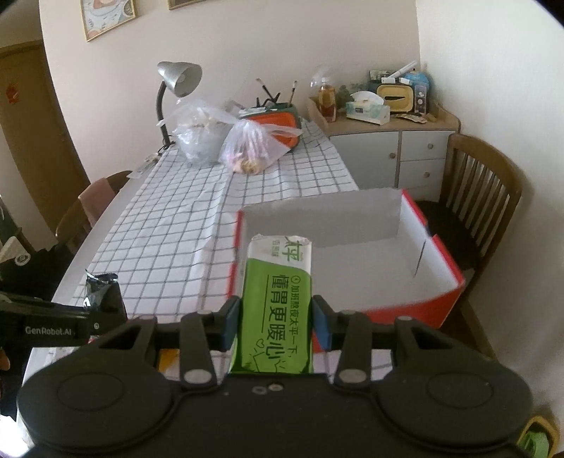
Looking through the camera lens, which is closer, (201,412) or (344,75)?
(201,412)

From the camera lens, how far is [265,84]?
1010mm

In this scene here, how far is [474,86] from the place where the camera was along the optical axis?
25.70 inches

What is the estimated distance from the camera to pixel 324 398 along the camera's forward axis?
50 mm

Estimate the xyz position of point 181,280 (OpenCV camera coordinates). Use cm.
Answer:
(-18.0, 7.5, 46.4)

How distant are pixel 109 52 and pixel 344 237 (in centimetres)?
130.0

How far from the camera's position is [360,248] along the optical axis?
45.1cm

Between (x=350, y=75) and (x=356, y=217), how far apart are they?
93.1 cm

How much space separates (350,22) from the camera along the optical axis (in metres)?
0.82

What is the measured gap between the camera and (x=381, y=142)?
2.900 ft

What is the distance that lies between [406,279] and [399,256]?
0.05m

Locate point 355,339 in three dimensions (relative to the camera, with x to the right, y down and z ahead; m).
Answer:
(0.024, 0.030, 0.074)

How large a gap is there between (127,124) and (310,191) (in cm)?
102.8

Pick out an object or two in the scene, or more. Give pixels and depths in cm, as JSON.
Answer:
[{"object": "desk lamp", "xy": [176, 81], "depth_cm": 71.5}, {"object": "cluttered cabinet", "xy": [388, 141], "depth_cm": 88.1}, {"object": "open red box", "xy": [441, 271], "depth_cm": 29.0}]

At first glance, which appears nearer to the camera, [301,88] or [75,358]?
[75,358]

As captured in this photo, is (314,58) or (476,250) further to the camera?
(314,58)

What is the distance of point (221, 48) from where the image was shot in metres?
0.89

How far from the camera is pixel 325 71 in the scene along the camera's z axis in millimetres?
936
